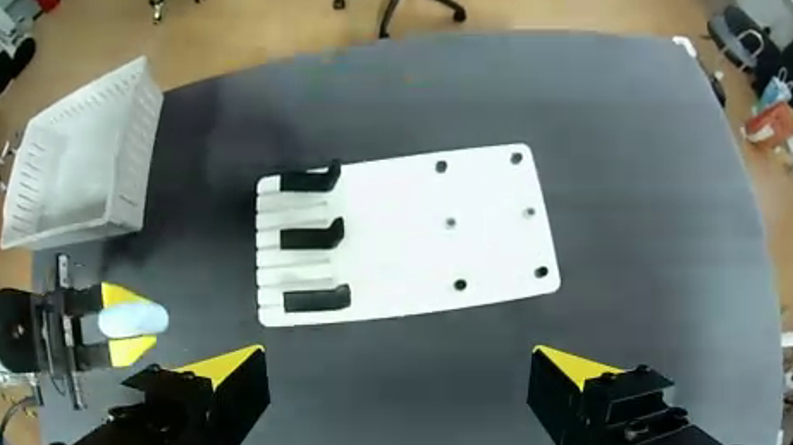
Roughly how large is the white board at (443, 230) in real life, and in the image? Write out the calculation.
Actual size ≈ 29.6 cm
Endpoints: (257, 256), (546, 217)
Apparent size = √((546 − 257)² + (256 − 217)²) = 292 px
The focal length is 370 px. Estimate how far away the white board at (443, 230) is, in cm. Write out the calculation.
Distance = focal length × actual size / apparent size = 370 × 29.6 / 292 = 37.5 cm
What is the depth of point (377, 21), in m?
1.408
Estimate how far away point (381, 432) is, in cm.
30.7
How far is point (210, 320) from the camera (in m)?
0.343
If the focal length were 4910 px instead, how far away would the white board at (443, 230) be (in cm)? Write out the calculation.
Distance = focal length × actual size / apparent size = 4910 × 29.6 / 292 = 497.7 cm
